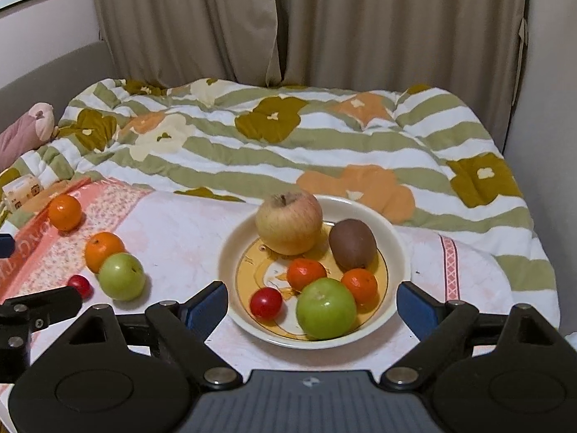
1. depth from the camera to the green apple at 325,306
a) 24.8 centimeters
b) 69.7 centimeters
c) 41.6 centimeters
a)
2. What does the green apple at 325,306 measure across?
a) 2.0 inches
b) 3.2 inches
a)
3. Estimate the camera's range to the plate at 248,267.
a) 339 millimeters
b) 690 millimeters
a)
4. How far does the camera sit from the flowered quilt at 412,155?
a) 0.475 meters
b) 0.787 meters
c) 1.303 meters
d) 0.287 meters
b)
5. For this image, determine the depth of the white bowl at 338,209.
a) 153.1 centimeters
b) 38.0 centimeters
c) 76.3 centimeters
b)
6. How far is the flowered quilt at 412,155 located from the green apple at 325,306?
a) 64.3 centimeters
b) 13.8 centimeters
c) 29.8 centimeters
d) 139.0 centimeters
a)
